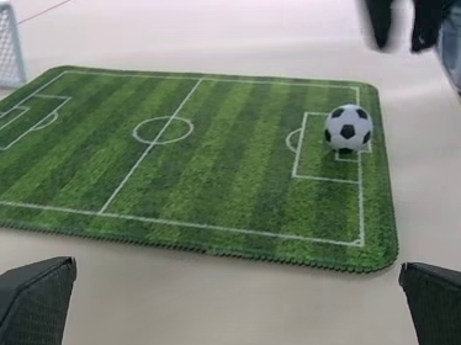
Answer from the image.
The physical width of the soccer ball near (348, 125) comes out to 2 cm.
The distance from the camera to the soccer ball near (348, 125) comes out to 22 cm.
